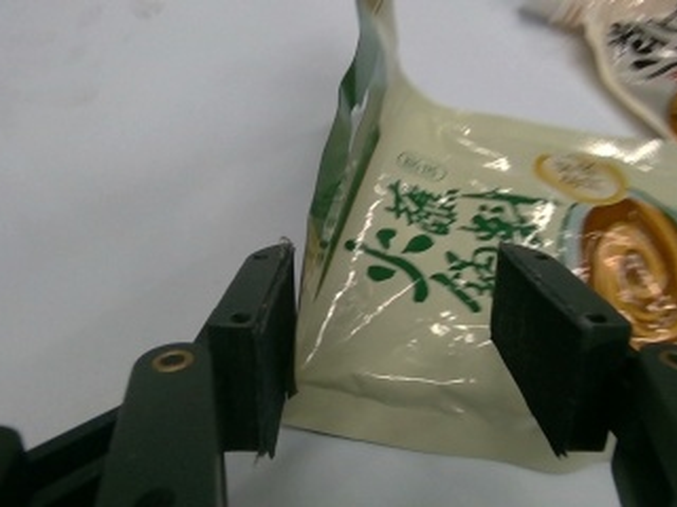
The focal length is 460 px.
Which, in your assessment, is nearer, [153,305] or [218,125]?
[153,305]

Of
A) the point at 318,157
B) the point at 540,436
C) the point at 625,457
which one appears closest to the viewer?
the point at 625,457

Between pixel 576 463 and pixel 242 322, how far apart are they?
0.093 meters

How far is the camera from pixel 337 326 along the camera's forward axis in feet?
0.410

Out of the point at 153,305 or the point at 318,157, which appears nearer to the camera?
the point at 153,305

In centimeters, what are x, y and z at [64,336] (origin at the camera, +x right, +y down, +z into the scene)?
(-7.2, 2.2, 12.1)

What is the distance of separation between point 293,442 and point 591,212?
0.117m

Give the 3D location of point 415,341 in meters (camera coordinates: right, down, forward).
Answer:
(0.021, 0.024, 0.124)

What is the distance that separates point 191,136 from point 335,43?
76mm

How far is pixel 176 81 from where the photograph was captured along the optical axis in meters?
0.172

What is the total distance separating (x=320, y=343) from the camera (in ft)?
0.401

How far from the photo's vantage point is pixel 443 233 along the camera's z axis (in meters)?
0.143

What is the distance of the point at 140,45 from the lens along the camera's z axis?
0.590 ft

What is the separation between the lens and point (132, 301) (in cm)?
12.8

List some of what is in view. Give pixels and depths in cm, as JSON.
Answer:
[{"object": "green packet", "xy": [447, 286], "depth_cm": 13.2}]

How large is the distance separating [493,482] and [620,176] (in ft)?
0.369

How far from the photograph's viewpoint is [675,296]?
5.38 inches

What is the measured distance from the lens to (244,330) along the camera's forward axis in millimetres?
69
